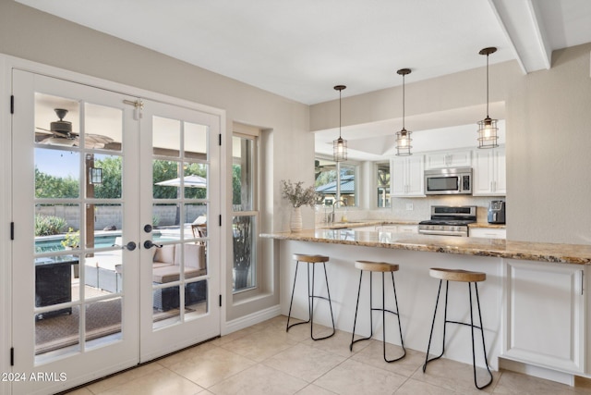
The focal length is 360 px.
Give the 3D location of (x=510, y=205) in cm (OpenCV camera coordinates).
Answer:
(182, 7, 309)

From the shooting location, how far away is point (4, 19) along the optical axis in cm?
216

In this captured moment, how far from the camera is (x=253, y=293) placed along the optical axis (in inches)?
156

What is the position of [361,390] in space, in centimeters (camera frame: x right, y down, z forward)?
(44, 129, 244)

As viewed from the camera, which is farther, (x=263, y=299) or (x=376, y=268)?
(x=263, y=299)

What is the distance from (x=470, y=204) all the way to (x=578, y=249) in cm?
356

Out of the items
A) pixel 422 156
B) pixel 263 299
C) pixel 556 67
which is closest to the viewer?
pixel 556 67

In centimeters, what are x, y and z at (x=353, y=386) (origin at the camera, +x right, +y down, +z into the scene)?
(40, 129, 250)

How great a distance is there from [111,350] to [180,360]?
1.75 feet

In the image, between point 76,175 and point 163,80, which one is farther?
point 163,80

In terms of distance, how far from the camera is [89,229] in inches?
100

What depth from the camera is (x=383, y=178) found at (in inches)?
286

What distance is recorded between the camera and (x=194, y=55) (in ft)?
9.86

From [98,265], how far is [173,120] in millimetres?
1283

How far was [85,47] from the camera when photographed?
252 cm

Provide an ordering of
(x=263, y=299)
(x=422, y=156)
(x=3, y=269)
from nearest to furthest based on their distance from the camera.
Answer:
(x=3, y=269), (x=263, y=299), (x=422, y=156)

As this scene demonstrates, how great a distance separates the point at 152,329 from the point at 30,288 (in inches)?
37.3

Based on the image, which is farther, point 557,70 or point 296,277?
point 296,277

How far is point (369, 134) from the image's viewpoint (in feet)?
15.1

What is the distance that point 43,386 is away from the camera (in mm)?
2303

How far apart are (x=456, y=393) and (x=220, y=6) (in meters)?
2.90

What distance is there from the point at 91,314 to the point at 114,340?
10.8 inches

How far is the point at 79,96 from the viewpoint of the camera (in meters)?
2.49
